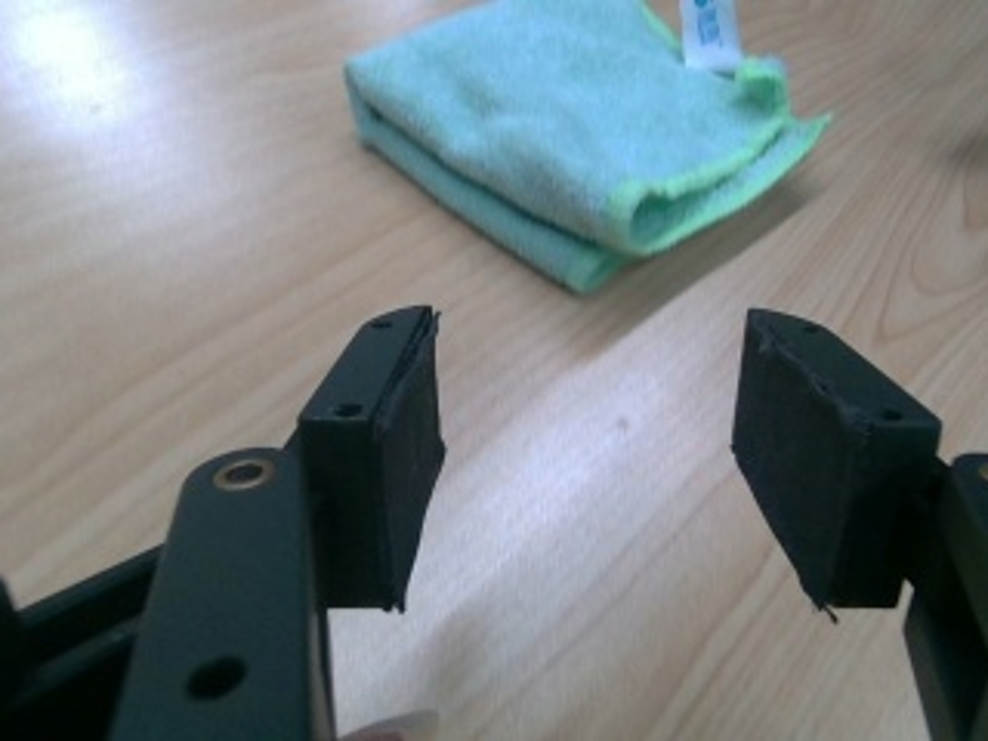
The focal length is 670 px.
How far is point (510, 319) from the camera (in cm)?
18.8
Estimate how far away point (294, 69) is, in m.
0.261
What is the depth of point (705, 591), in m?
0.145
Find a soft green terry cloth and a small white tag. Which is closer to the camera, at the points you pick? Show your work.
Soft green terry cloth: pixel (594, 146), depth ≈ 19.6 cm
Small white tag: pixel (711, 44), depth ≈ 24.6 cm
Depths: 19.6 < 24.6
Closer to the camera: soft green terry cloth
